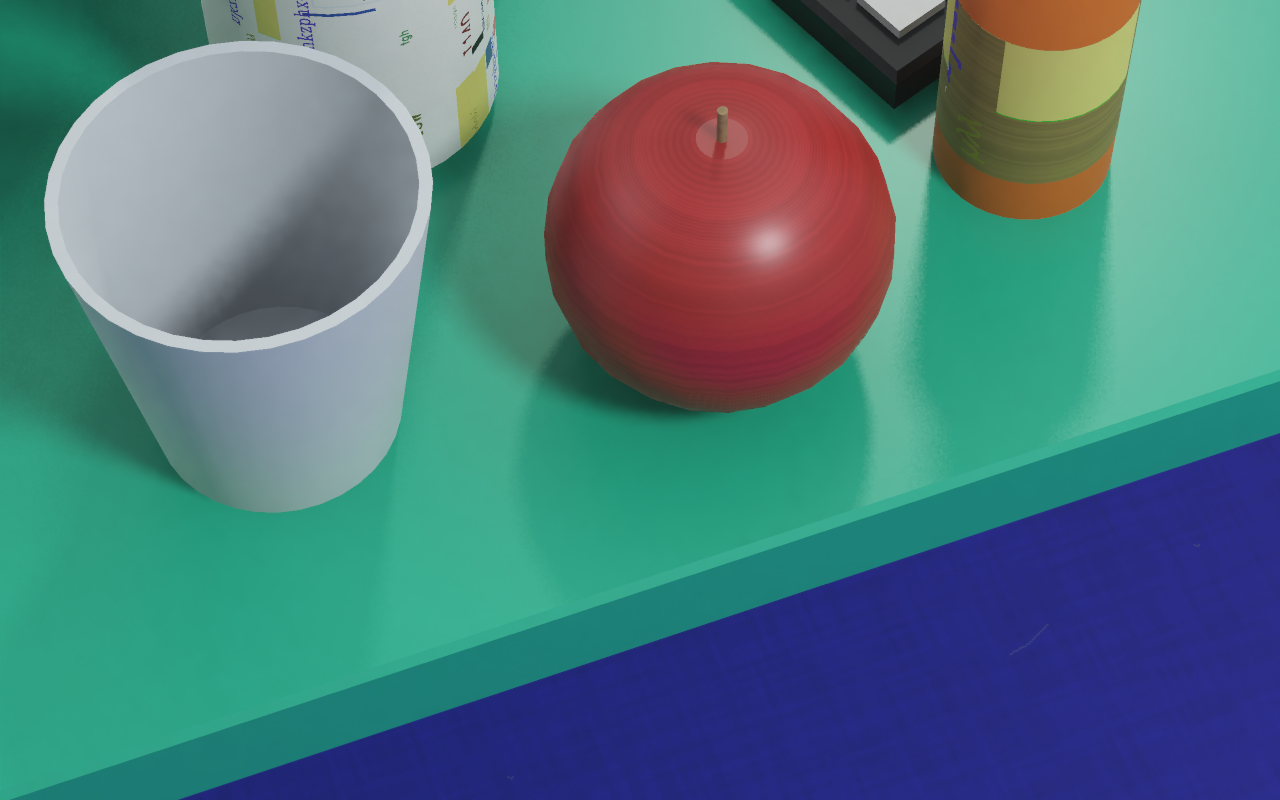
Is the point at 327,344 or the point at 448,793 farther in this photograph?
the point at 448,793

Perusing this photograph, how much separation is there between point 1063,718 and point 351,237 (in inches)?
29.82

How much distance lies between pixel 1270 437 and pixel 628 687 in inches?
13.06

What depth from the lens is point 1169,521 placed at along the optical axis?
151.2 cm

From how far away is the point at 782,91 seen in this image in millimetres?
745

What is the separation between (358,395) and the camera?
28.70 inches

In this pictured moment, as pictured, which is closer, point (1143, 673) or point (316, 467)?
point (316, 467)

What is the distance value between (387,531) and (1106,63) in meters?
0.203

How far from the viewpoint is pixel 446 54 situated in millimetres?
785

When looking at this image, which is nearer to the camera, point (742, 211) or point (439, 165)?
point (742, 211)

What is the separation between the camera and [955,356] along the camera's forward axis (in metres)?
0.790

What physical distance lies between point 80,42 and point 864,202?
23.0 cm

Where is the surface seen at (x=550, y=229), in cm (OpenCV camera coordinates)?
(-2.1, -4.0, 75.2)

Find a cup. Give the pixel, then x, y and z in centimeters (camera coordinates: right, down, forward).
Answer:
(250, 248), at (-9.4, -3.6, 77.9)

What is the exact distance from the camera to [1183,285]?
2.627 ft

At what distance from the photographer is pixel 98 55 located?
0.843 metres

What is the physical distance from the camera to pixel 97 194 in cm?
73.2

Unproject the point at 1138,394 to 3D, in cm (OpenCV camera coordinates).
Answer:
(12.0, -0.1, 78.3)
